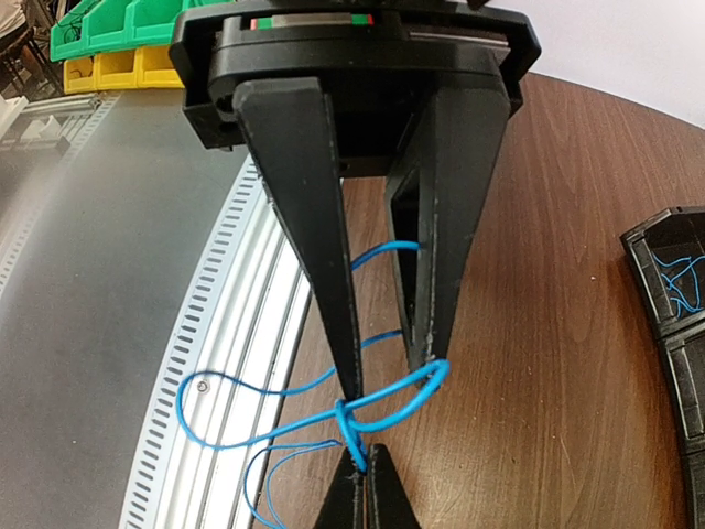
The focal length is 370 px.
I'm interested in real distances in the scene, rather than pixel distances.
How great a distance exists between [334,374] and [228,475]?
5.28 inches

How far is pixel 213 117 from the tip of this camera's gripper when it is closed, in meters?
0.111

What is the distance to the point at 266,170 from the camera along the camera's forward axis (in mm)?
76

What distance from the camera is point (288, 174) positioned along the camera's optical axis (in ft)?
0.251

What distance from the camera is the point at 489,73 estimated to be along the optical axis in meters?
0.077

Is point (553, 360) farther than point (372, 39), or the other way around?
point (553, 360)

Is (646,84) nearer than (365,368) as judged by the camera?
No

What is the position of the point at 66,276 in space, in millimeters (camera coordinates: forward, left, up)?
(374, 369, -18)

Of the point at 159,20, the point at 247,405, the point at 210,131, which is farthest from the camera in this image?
the point at 159,20

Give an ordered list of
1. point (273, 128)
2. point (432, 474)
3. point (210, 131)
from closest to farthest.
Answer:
point (273, 128)
point (210, 131)
point (432, 474)

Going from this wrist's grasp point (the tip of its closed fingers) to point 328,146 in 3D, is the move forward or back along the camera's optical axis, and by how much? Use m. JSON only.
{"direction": "back", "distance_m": 0.017}

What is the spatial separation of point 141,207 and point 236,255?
0.162m

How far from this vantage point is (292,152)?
0.075 metres

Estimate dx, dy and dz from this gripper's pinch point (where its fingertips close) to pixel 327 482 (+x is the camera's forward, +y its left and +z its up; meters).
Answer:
(0.183, 0.027, -0.129)

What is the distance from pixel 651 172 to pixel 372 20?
0.539 metres

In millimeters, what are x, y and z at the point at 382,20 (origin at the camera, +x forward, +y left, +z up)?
(77, -6, 58)

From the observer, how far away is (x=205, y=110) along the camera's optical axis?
0.101m

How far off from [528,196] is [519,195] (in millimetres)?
11

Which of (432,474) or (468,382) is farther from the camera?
(468,382)

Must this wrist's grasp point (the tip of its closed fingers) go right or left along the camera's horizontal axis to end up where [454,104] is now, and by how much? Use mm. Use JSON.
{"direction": "right", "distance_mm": 20}

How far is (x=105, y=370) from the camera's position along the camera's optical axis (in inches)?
12.60

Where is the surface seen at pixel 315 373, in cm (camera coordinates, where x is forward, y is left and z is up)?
(31.9, 3.7, -9.8)

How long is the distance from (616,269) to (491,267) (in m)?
0.154

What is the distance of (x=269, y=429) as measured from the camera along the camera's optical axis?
0.974 ft

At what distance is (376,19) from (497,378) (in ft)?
1.005

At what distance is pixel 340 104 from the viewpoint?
0.090 meters

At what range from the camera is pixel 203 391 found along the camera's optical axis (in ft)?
1.013
